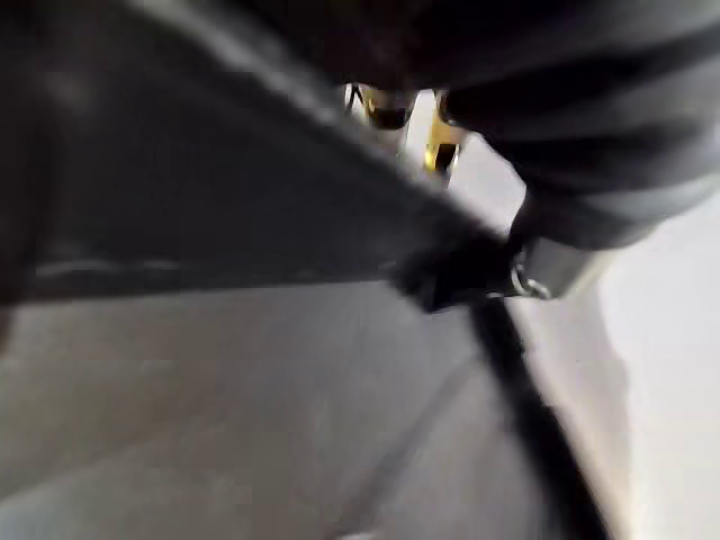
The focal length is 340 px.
Operator: How far from the camera would you say the spot at pixel 656,52 is (centimetres)? No need to be exact. Spell it out.
Robot: four centimetres
Operator: Does the spot at pixel 46,252 lie beyond 2 centimetres of the camera?
Robot: yep
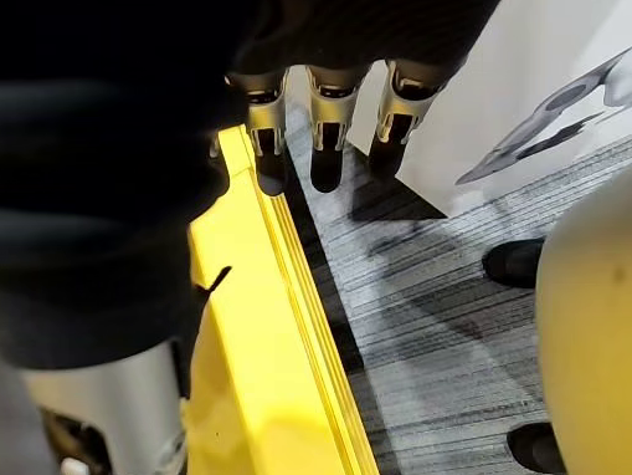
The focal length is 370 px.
Operator: How far from the camera would you say the floor at pixel 451,347 is (centimetres)? No need to be exact. Spell it out.
Robot: fifty-eight centimetres
Operator: Does the spot at pixel 307,355 lie beyond 30 centimetres of the camera?
Robot: yep
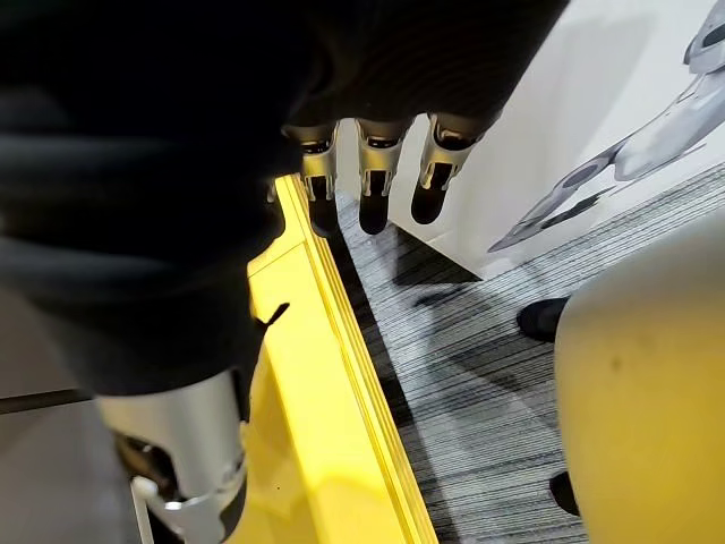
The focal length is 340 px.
Operator: How far from the camera would you say the grey floor at pixel 476,373 is (centimetres)? No need to be exact. Spell it out.
Robot: fifty-nine centimetres
Operator: Does the spot at pixel 152,455 lie beyond 4.5 centimetres of the camera?
Robot: yep
